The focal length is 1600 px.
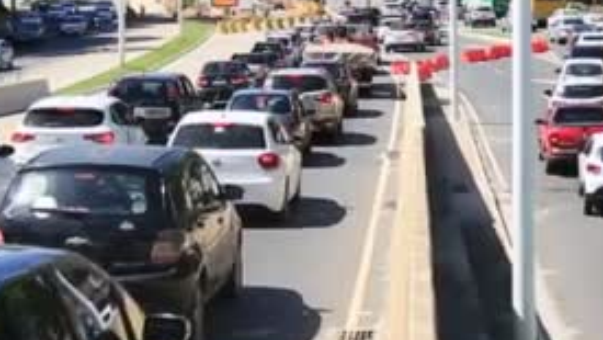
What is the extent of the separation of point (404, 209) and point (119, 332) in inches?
442

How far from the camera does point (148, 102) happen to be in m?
34.4

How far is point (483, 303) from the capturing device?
18.1 m

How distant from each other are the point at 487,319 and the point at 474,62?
6043cm

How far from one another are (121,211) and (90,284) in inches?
230

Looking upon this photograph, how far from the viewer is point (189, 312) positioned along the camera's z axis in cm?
1317

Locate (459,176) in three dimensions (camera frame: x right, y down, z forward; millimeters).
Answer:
(3072, 128, 31038)

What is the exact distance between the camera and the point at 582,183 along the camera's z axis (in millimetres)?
28393

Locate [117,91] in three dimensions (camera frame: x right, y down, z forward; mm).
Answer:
(-3985, -1709, 34541)

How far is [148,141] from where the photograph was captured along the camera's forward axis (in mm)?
30943

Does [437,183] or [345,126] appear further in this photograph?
[345,126]

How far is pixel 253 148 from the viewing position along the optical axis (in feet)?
74.0

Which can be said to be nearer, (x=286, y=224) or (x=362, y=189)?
(x=286, y=224)

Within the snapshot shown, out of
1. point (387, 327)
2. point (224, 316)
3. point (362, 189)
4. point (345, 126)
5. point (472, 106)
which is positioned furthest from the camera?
point (472, 106)

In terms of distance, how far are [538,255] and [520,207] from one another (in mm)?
9675

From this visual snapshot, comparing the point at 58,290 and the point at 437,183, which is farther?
the point at 437,183

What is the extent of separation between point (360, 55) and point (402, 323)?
46153 mm

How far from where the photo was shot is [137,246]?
509 inches

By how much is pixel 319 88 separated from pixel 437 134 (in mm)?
3549

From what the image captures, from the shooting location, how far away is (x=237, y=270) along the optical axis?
16032 mm

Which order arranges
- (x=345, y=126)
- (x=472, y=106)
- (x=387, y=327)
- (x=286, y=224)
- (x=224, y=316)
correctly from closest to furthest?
(x=387, y=327), (x=224, y=316), (x=286, y=224), (x=345, y=126), (x=472, y=106)

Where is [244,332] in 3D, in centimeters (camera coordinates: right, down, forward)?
(-52, 147, 1455)

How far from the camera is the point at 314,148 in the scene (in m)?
36.1
